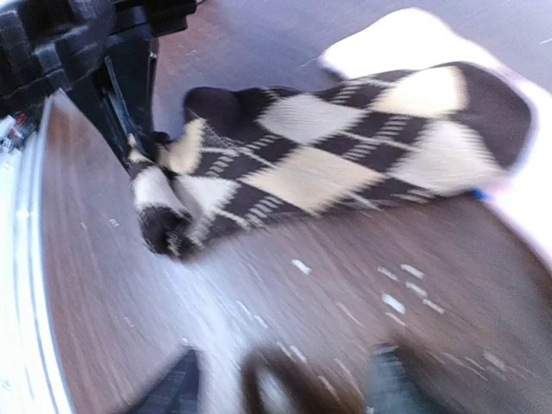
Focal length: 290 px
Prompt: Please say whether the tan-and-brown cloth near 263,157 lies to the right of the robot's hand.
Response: no

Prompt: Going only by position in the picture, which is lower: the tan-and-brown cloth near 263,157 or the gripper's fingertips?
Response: In the picture, the gripper's fingertips appear lower than the tan-and-brown cloth near 263,157.

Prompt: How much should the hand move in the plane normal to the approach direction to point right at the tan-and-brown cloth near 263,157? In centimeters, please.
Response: It's 1.0 centimeters to the left and 5.1 centimeters up in the gripper's frame.

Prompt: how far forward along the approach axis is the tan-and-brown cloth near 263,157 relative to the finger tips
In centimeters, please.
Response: 7.8 centimeters more.

